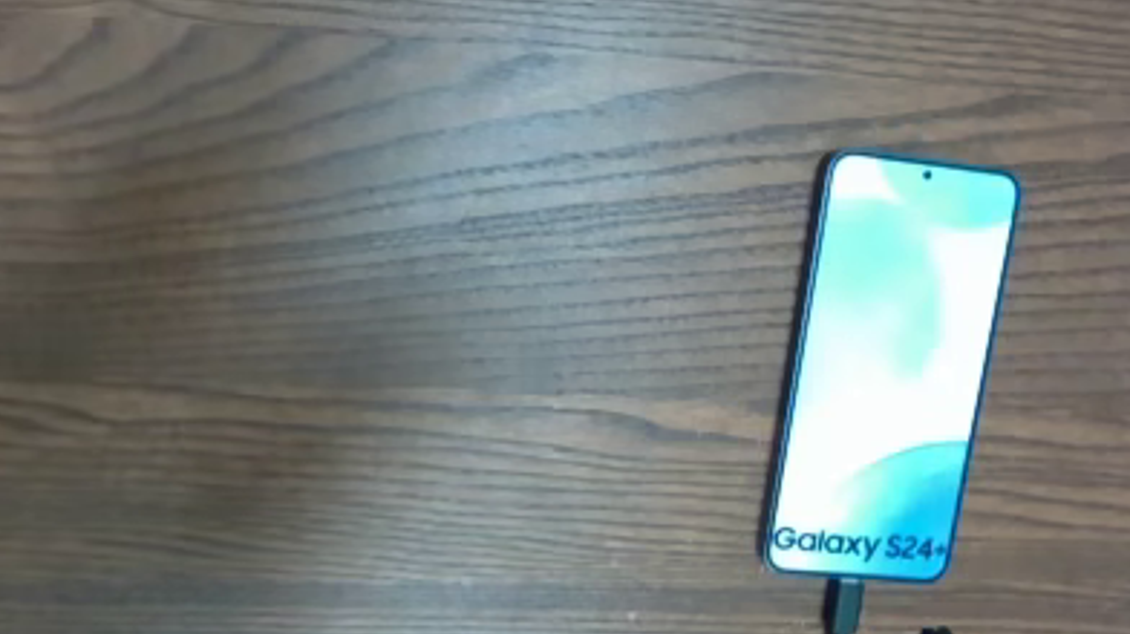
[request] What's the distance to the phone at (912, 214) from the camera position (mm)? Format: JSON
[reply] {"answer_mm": 336}
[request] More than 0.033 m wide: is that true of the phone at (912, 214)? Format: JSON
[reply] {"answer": true}
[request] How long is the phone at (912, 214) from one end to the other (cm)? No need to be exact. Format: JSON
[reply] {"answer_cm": 15}
